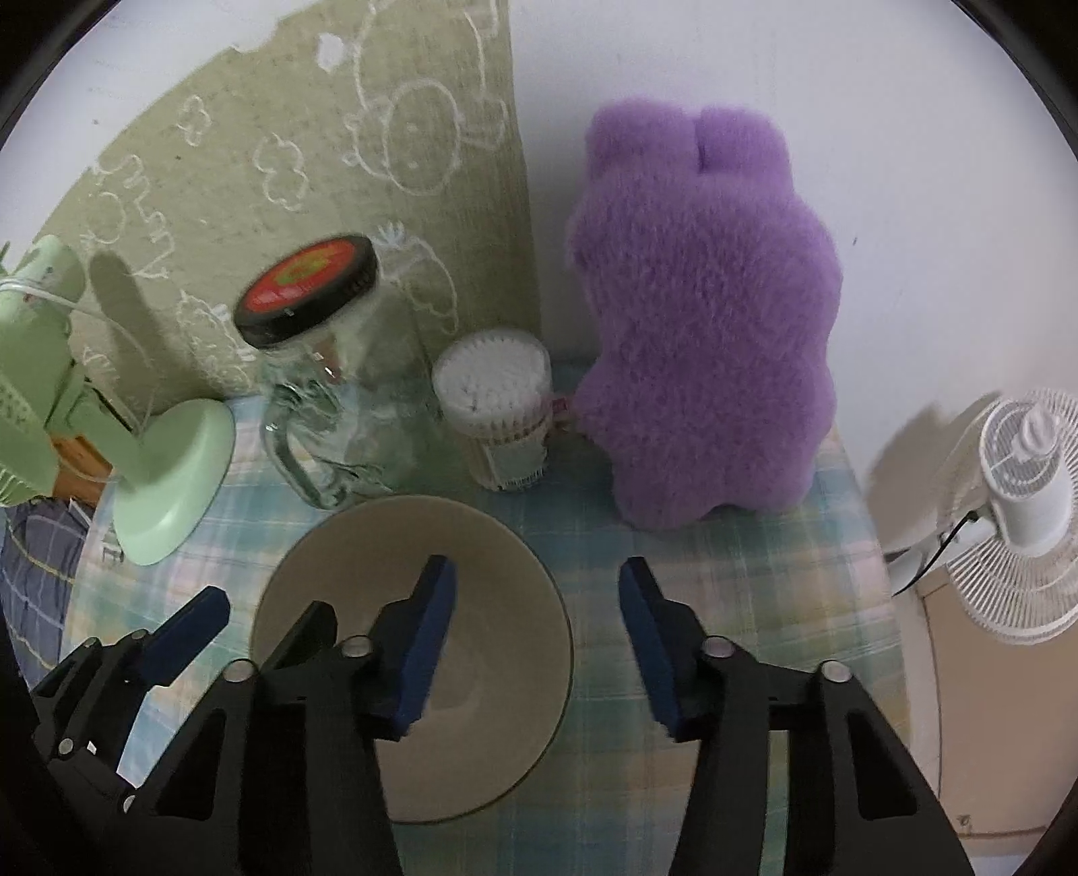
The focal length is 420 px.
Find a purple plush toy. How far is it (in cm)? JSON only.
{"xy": [713, 278], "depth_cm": 13.8}
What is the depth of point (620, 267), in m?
0.155
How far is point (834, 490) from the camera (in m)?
0.213
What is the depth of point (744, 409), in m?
0.157
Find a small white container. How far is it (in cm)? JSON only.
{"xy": [492, 381], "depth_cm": 18.8}
